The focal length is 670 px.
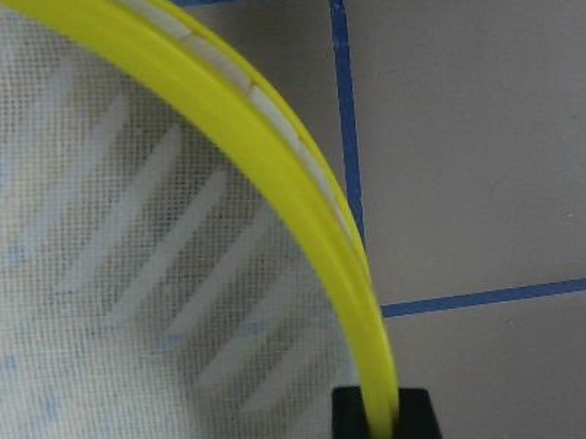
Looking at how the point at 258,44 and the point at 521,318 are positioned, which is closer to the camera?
the point at 258,44

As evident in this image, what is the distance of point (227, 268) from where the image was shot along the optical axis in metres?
0.18

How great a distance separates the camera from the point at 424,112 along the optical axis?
45.3cm

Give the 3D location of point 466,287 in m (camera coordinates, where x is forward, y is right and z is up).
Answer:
(0.499, 0.129, -0.051)

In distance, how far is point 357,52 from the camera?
0.44 meters

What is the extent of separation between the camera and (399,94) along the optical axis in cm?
44.9

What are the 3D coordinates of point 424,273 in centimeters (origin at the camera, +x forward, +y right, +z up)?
(49.3, 9.6, -3.9)

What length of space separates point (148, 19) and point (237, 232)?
66 millimetres

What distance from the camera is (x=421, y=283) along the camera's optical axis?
49.6 cm

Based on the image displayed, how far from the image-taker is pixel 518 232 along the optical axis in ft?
1.59

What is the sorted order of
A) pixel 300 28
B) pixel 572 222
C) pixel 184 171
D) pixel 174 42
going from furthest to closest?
pixel 572 222
pixel 300 28
pixel 184 171
pixel 174 42

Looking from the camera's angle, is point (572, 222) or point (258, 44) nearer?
point (258, 44)

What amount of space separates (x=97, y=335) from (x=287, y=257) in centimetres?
6.5

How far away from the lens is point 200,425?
0.20m

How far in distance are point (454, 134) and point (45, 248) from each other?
331 millimetres

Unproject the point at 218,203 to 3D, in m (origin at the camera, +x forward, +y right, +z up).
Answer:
(0.172, -0.019, 0.004)

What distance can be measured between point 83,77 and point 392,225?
13.46 inches

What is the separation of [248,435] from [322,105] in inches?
11.42

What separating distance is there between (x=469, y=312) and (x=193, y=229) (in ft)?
1.21

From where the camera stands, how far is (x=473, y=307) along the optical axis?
50.5cm

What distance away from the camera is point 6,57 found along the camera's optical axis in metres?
0.16

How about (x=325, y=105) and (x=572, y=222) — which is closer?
(x=325, y=105)

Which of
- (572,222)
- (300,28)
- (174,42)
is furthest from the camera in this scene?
(572,222)
